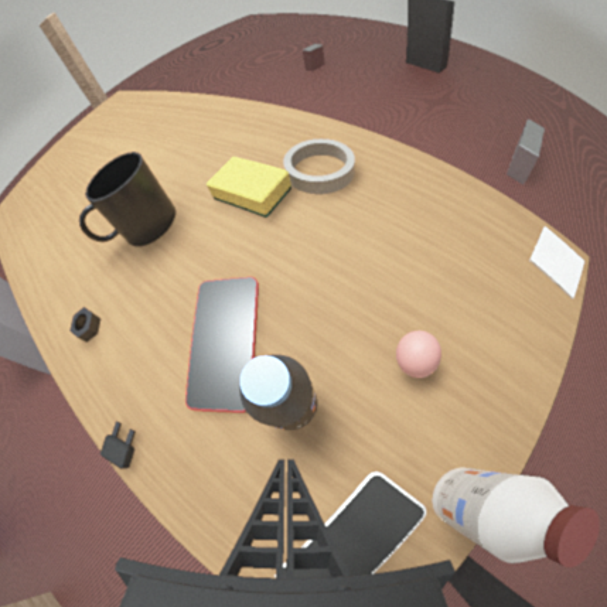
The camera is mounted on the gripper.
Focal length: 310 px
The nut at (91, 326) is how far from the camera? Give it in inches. That's 12.9in.
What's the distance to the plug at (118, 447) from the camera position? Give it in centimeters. I'd estimate 26.0cm.
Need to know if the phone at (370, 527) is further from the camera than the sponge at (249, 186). no
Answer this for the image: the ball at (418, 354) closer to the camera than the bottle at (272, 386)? no
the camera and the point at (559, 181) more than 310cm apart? no
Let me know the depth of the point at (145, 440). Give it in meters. Close to 0.277m.
